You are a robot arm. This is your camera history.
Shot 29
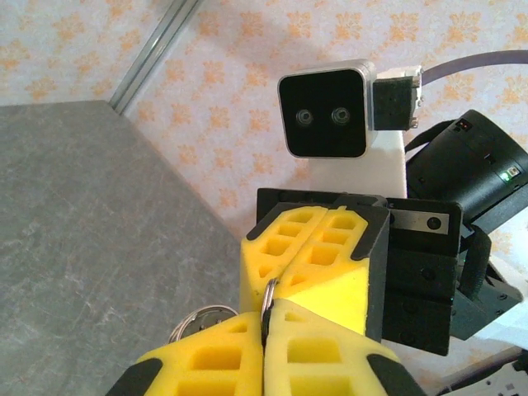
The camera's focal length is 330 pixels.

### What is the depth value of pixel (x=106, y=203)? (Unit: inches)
22

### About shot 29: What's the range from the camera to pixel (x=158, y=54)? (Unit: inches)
27

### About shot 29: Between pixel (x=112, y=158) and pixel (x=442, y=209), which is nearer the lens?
pixel (x=442, y=209)

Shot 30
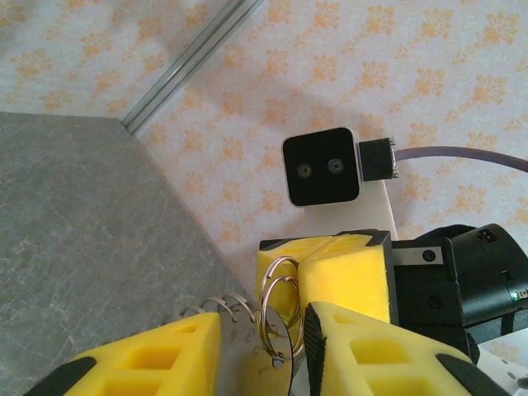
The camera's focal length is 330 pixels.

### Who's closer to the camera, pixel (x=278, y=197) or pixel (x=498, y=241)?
pixel (x=498, y=241)

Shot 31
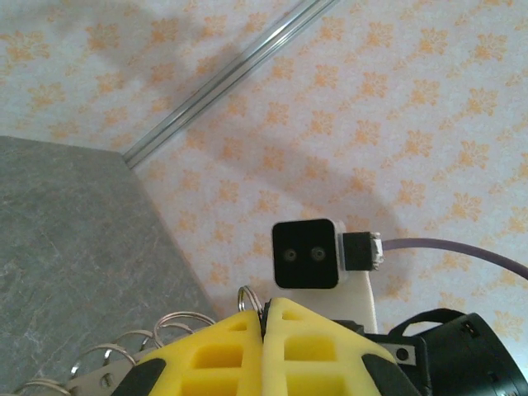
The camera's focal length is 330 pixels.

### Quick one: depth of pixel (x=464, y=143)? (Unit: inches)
23

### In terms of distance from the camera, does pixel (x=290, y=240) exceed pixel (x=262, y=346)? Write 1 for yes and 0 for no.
1

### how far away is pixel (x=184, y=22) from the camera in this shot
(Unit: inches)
20

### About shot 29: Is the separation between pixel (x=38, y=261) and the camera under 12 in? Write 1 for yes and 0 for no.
0

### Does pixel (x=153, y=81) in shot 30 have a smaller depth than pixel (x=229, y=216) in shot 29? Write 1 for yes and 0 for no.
1

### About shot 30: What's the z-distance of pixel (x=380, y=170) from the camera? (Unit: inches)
7

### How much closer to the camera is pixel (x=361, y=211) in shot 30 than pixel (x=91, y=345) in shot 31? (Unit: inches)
9

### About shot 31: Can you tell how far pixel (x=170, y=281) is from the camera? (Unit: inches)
25

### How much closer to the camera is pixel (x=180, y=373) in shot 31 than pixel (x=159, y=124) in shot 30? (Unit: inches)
27

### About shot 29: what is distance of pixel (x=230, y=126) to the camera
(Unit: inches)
28

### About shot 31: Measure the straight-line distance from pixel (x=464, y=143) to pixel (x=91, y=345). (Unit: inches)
27

